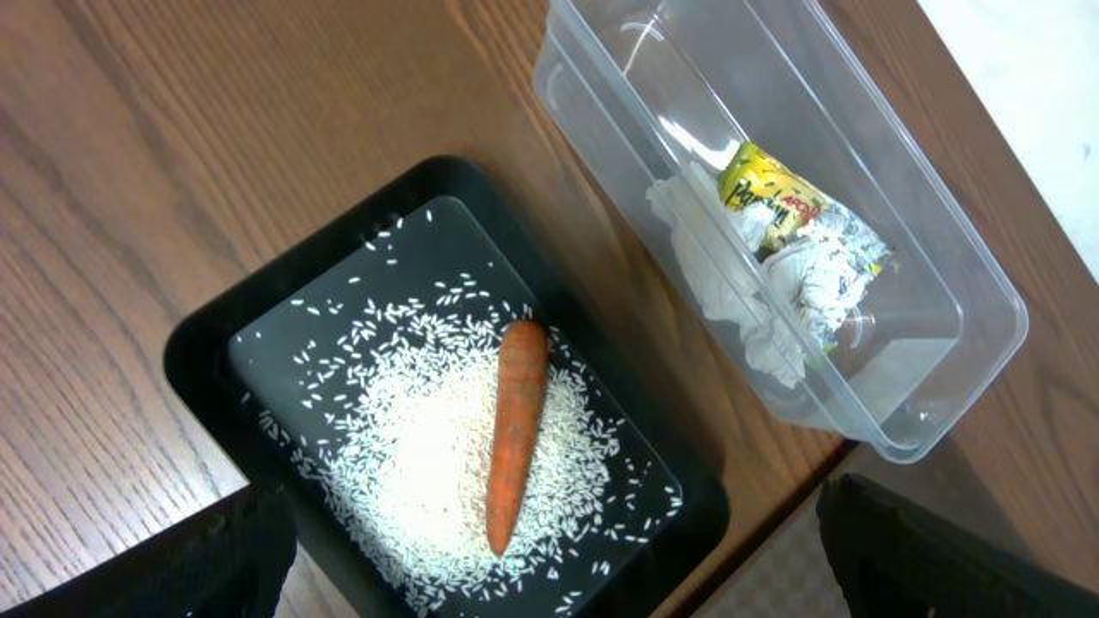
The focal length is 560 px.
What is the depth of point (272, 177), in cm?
31.8
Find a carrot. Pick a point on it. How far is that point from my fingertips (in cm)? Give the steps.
Where the fingertips would meet: at (548, 507), depth ≈ 9.5 cm
Carrot: at (524, 345), depth ≈ 31.4 cm
Forward = object depth - fingertip depth = 31.4 - 9.5 = 21.9 cm
Right of the fingertips ≈ -1.5 cm
Down from the fingertips ≈ -1.4 cm
Straight-line distance = sqrt(forward^2 + right^2 + down^2) = sqrt(21.9^2 + (-1.5)^2 + (-1.4)^2) = 22.0 cm
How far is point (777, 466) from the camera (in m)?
0.37
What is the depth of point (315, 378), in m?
0.31
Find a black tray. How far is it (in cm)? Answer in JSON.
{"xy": [474, 242], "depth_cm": 33.9}
